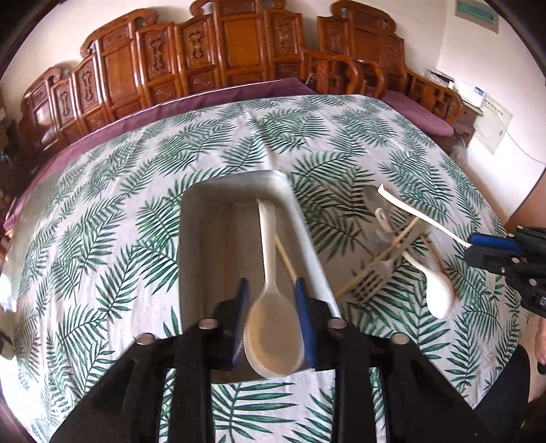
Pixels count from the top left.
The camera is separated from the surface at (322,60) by 700 mm.
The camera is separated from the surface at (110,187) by 315 mm.
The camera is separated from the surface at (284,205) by 254 mm.
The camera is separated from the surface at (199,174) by 318 mm.
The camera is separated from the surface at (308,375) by 162 mm.
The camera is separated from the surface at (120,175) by 332 mm.
